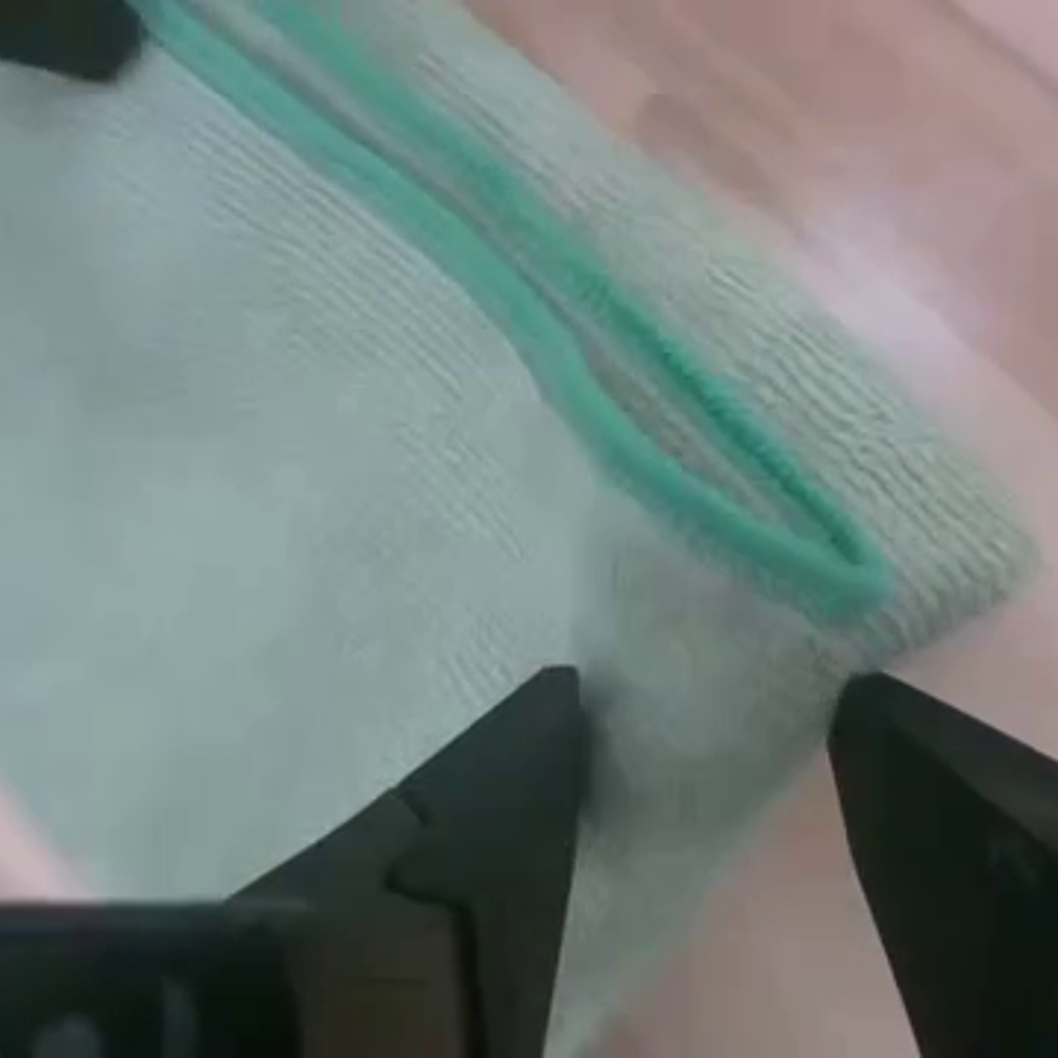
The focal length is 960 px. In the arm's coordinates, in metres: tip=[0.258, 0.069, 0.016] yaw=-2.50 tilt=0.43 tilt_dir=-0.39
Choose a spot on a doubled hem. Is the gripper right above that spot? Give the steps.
Doubled hem: at (803, 559)
Where the gripper would land: (721, 675)
Offset right in the picture ≈ 0.011 m
Offset up in the picture ≈ 0.016 m
Picture right, in the arm's axes = (cos(yaw), sin(yaw)) = (cos(-2.50), sin(-2.50)) = (-0.801, -0.598)
Picture up, in the arm's axes = (-sin(yaw), cos(yaw)) = (0.598, -0.801)
Move = offset right * picture right + offset up * picture up = 0.011 * (-0.801, -0.598) + 0.016 * (0.598, -0.801) = (0.001, -0.019) m
New position = tip + move = (0.258, 0.069) + (0.001, -0.019) = (0.259, 0.050) m
Distance to move = sqrt(0.001^2 + (-0.019)^2) = 0.019 m
Lined up (within 0.02 m)? 0.019 < 0.02, so yes
